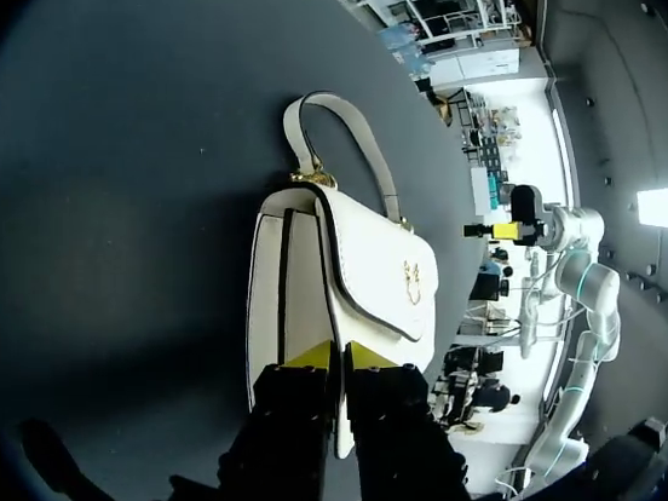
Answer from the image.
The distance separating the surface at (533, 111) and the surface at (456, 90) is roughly 195.6 centimeters.
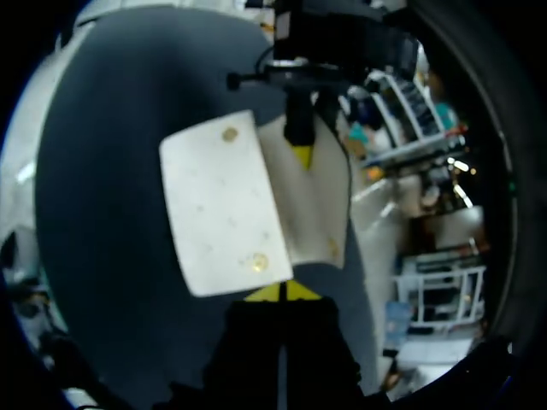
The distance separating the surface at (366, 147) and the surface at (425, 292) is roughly 295.0 centimeters.
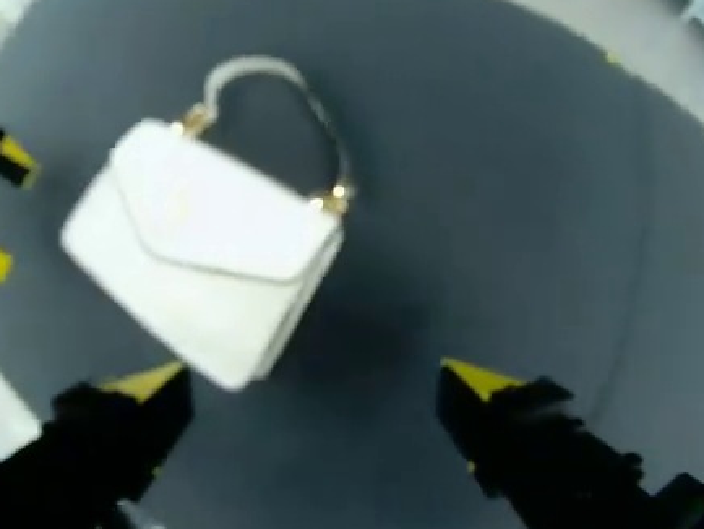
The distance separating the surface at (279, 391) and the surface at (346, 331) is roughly 7.2 centimeters.
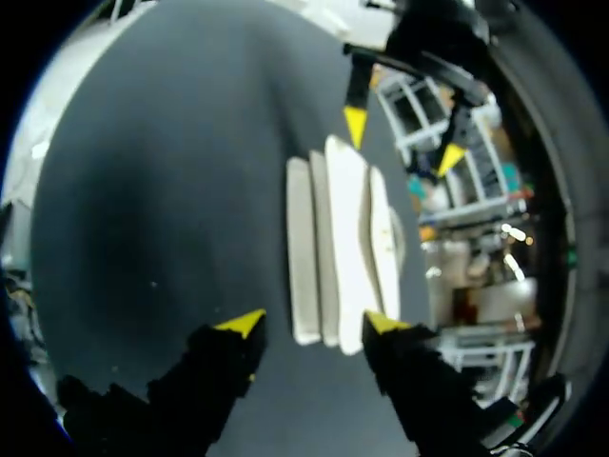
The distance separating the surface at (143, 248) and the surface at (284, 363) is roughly 16.0 centimeters.
